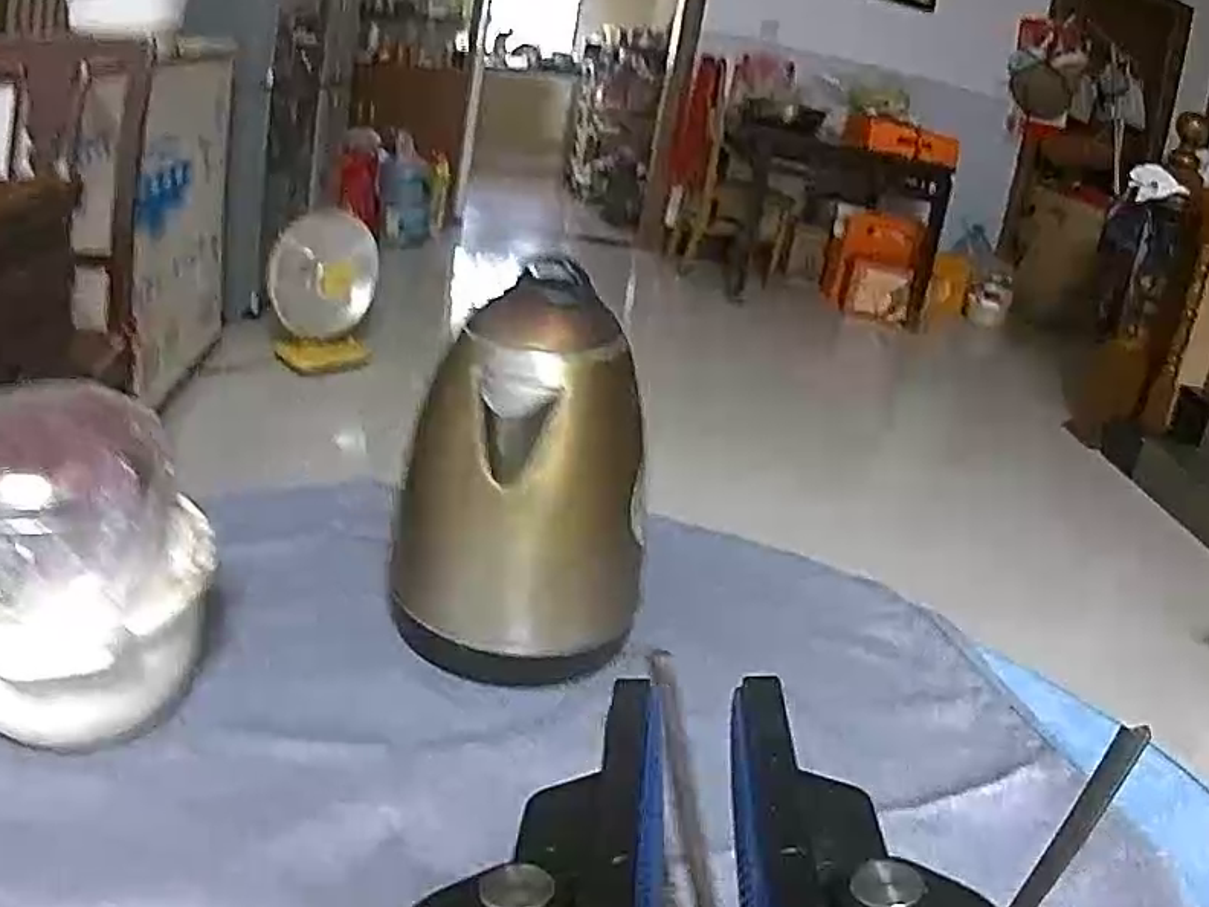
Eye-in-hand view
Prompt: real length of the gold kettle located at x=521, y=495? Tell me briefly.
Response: Around 9.3 in, longest side.

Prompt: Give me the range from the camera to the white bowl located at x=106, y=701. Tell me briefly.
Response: 15.4 in.

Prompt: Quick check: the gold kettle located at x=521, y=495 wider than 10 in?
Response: No.

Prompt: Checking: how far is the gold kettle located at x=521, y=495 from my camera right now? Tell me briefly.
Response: 19.5 in.

